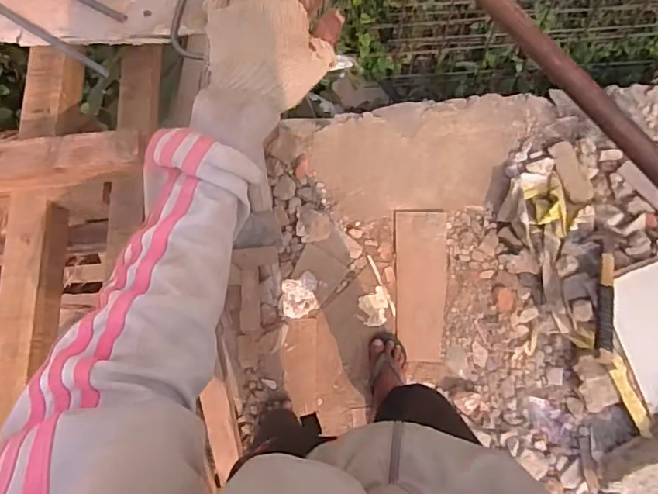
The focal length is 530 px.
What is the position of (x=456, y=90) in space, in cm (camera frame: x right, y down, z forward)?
(45.8, -57.5, 189.9)

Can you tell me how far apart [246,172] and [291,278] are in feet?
3.388

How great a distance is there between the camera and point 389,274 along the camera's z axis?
57.17 inches

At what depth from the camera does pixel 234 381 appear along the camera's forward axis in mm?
1367

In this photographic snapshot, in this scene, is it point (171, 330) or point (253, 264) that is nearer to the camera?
point (171, 330)

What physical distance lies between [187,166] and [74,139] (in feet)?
0.512

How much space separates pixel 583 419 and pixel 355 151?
0.902 m

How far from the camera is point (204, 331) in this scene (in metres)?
0.377

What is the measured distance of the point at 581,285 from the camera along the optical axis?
4.517ft

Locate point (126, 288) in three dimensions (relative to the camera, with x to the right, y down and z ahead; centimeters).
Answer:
(-14.1, 2.7, 36.0)

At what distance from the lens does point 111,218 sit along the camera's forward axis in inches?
19.94

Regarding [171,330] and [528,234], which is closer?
[171,330]

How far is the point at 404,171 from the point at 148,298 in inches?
48.61

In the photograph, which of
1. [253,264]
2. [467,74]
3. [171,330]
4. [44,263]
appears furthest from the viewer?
[467,74]

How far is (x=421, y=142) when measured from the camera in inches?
60.04

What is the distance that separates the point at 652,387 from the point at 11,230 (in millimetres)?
1409

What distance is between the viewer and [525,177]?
1.463 metres

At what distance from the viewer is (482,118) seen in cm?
153.7

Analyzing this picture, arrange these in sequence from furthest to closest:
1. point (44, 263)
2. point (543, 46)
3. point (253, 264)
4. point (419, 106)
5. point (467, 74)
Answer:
point (467, 74) → point (419, 106) → point (253, 264) → point (44, 263) → point (543, 46)

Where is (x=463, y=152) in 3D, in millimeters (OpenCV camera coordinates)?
(376, -276, 1506)

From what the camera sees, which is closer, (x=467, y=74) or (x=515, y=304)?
(x=515, y=304)

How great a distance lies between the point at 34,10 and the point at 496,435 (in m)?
1.347

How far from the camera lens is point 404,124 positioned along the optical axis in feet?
5.051
